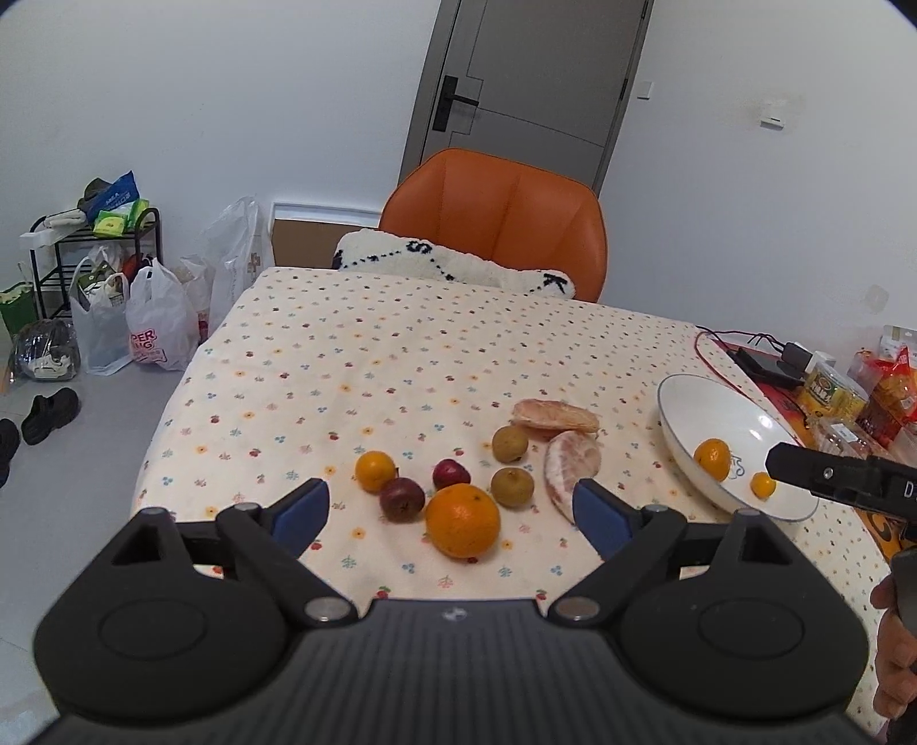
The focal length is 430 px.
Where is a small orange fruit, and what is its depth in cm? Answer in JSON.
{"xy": [463, 516], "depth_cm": 22.0}
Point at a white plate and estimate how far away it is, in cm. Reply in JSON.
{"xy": [698, 410], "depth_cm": 40.3}
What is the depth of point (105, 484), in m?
0.90
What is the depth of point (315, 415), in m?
0.30
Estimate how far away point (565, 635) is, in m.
0.05
